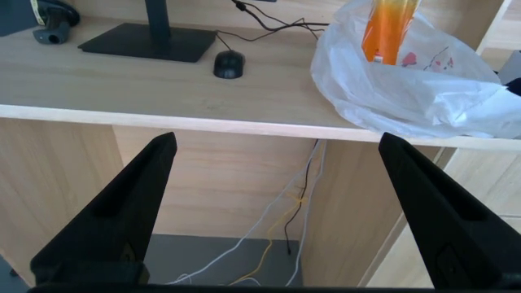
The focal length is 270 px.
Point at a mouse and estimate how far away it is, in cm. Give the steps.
Position in the image: (229, 65)
Opposite edges: (214, 64), (243, 64)
Span in pixels = 243 − 214 = 29 px
True span ≈ 5.0 cm
Distance from the camera = focal length × true span ÷ span in pixels = 270 × 5.0 ÷ 29 = 46.6 cm
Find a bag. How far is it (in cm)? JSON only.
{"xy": [436, 96], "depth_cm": 24.1}
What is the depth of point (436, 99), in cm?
24.2
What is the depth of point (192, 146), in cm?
94.3
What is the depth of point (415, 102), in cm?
26.8
